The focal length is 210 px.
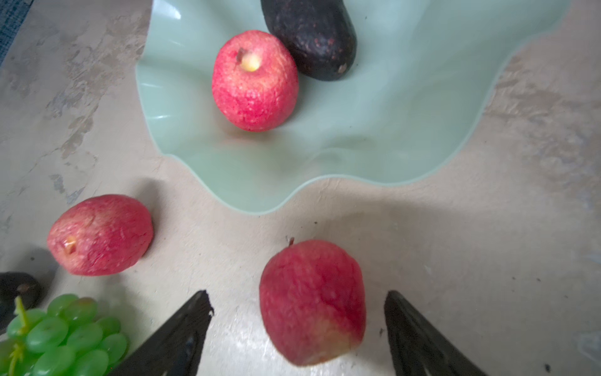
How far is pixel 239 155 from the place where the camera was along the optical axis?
12.5cm

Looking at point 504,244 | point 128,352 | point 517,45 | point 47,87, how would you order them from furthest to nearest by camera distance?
point 47,87, point 128,352, point 504,244, point 517,45

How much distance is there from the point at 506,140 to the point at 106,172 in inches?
13.49

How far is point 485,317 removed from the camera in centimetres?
11.0

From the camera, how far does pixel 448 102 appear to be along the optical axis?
8.9 cm

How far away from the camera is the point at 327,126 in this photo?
6.15 inches

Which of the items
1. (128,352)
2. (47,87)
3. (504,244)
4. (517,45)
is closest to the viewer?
(517,45)

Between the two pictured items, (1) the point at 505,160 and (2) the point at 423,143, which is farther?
(1) the point at 505,160

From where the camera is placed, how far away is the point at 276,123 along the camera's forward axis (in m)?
0.14

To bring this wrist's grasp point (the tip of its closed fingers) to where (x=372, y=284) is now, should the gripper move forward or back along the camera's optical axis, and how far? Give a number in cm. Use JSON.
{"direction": "forward", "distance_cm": 3.4}

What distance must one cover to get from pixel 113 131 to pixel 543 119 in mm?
369

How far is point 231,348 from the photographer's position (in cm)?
14.5

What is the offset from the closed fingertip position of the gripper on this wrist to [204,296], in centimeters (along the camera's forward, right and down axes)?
(0.1, -4.1, -0.4)

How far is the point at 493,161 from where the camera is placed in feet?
0.41

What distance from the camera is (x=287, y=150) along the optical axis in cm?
15.0

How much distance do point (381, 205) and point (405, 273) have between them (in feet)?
0.13

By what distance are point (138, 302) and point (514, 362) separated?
25.0 centimetres

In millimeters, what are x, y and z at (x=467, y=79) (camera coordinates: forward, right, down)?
(86, 69, -41)

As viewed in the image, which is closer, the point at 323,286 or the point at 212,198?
the point at 323,286

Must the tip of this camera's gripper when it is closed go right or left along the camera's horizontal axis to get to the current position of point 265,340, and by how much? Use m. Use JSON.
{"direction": "left", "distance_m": 0.020}

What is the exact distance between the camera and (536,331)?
0.339 feet

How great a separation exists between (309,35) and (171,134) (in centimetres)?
10.1

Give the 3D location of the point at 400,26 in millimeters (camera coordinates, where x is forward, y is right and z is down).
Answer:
(151, 74, -107)

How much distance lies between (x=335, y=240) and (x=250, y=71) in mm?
111

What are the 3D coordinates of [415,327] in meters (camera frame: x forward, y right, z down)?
(0.073, 0.041, 0.046)

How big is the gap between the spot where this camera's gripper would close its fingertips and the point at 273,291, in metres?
0.01

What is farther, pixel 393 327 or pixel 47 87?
pixel 47 87
